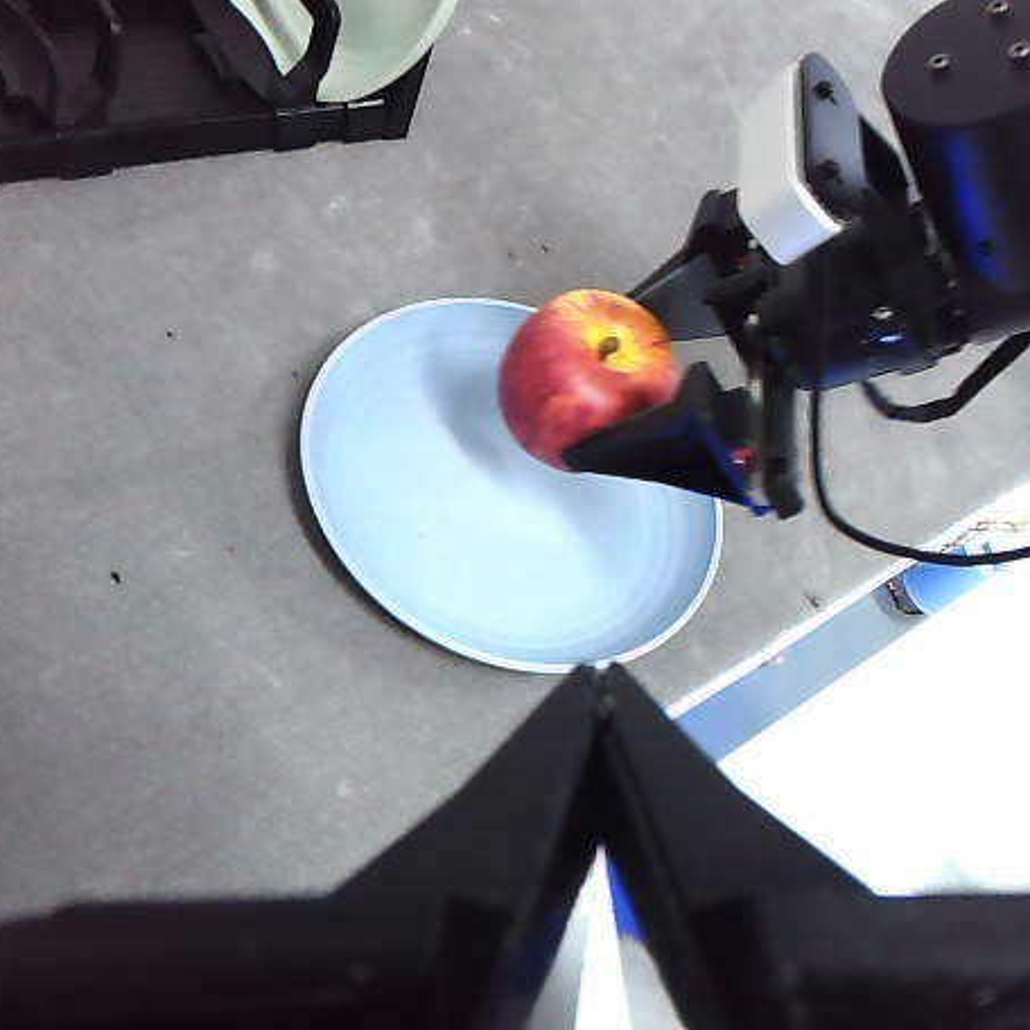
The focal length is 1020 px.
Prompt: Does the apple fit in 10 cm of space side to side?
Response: yes

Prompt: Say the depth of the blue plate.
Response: About 45.3 cm from the camera.

